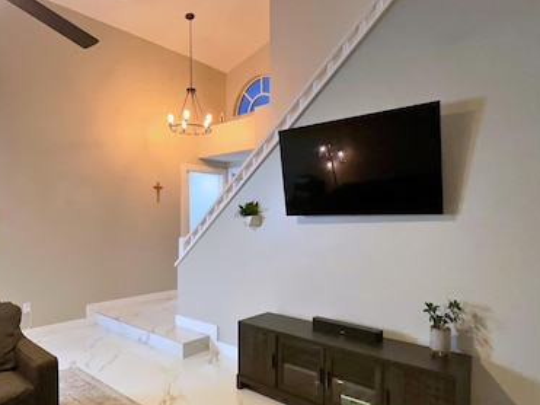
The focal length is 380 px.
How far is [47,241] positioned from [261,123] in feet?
10.3

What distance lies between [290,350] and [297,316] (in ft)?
1.45

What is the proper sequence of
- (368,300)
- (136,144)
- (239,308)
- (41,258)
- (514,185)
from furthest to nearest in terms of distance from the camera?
1. (136,144)
2. (41,258)
3. (239,308)
4. (368,300)
5. (514,185)

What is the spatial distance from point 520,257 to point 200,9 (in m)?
4.78

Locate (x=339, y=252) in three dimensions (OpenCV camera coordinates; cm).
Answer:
(55, 41, 294)

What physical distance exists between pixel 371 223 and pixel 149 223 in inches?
149

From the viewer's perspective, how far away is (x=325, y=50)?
4.47 meters

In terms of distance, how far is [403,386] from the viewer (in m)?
2.19

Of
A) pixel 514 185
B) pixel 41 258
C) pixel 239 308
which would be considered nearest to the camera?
pixel 514 185

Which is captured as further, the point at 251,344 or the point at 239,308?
the point at 239,308

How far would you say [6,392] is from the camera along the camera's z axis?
6.58ft

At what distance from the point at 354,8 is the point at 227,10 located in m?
1.90

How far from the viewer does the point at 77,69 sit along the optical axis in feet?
15.8

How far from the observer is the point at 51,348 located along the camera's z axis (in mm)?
3945

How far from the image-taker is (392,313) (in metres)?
2.65

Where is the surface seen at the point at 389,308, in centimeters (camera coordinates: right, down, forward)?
(86, 77, 266)

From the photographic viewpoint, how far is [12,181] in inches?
167

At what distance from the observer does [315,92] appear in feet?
10.2

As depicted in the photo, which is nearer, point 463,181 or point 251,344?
point 463,181

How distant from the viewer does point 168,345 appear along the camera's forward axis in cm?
379

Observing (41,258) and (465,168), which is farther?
(41,258)

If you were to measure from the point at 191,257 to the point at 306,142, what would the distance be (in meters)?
1.87

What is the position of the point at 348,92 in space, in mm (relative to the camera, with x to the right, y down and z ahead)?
(598, -820, 2960)
